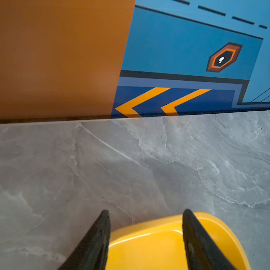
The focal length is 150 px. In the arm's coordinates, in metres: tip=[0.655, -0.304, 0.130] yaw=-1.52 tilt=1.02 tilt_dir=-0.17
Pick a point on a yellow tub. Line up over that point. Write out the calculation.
Yellow tub: at (216, 219)
Spot straight below the gripper: (116, 222)
Offset right in the image ≈ 0.090 m
Offset up in the image ≈ 0.001 m
Image right, in the arm's axes = (cos(yaw), sin(yaw)) = (cos(-1.52), sin(-1.52)) = (0.051, -0.999)
Image up, in the arm's axes = (-sin(yaw), cos(yaw)) = (0.999, 0.051)
Move = offset right * image right + offset up * image up = 0.090 * (0.051, -0.999) + 0.001 * (0.999, 0.051) = (0.006, -0.090) m
New position = tip + move = (0.655, -0.304) + (0.006, -0.090) = (0.661, -0.394) m
Distance to move = sqrt(0.006^2 + (-0.090)^2) = 0.090 m
Lined up before moving (within 0.02 m)? 0.090 >= 0.02, so no
